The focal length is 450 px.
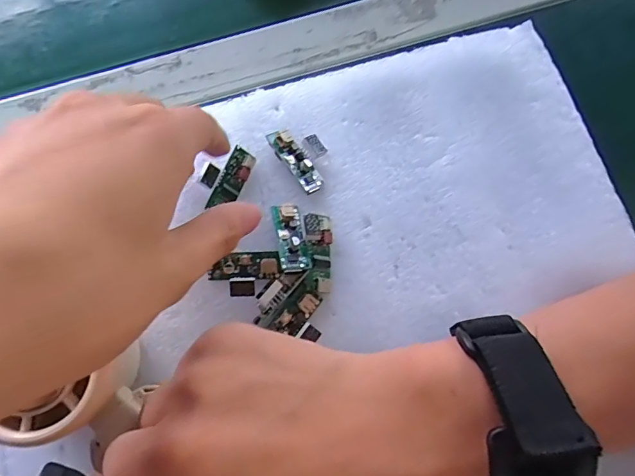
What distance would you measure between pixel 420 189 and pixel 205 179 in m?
0.11

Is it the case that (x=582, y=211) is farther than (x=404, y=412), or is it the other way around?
(x=582, y=211)

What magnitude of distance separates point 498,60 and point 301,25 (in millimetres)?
124

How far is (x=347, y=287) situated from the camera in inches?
8.89

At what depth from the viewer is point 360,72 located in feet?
0.83

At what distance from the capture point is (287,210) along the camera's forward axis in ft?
0.73

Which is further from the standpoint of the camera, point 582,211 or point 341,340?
point 582,211

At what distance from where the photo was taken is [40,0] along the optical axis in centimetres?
29.9

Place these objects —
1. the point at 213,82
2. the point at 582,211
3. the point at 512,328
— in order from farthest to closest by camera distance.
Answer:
1. the point at 213,82
2. the point at 582,211
3. the point at 512,328

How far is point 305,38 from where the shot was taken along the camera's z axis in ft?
0.96

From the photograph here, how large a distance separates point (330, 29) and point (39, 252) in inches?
9.88

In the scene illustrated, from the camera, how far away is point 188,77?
11.19 inches

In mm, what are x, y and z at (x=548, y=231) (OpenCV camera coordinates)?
(120, -3, 241)

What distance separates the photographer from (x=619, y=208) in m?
0.24

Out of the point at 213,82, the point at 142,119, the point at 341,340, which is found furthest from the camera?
the point at 213,82

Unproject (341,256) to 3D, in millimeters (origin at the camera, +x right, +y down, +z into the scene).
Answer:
(12, 9, 230)

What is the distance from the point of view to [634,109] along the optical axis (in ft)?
1.18

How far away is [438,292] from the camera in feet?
0.75

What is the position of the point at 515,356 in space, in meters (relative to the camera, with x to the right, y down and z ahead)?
(0.069, 0.042, 0.162)

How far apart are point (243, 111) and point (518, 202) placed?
15.7 cm

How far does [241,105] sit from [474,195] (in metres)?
0.14

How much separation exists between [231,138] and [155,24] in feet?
0.41
